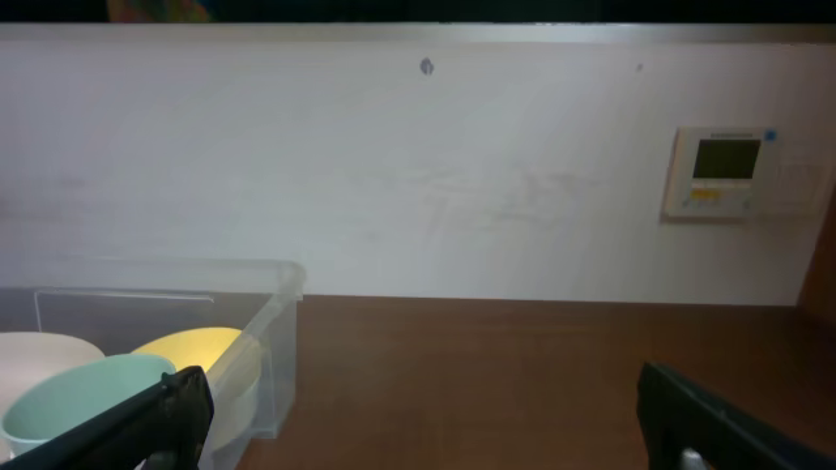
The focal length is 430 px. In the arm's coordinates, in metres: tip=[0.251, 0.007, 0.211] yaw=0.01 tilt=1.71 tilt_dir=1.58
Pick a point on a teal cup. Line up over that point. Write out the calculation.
Teal cup: pixel (88, 389)
Going straight down, the gripper lands: below the picture
Error right in the picture ≈ -0.199 m
Error up in the picture ≈ 0.136 m
Picture right, in the arm's axes = (cos(yaw), sin(yaw)) = (cos(0.01), sin(0.01)) = (1.000, 0.010)
Picture up, in the arm's axes = (-sin(yaw), cos(yaw)) = (-0.010, 1.000)
Move = error right × picture right + error up × picture up = -0.199 × (1.000, 0.010) + 0.136 × (-0.010, 1.000) = (-0.200, 0.134) m
Target = tip + move = (0.251, 0.007) + (-0.200, 0.134) = (0.051, 0.141) m
Distance to move = √((-0.200)² + 0.134²) = 0.241 m
Already lined up (within 0.02 m)? 0.241 ≥ 0.02, so no
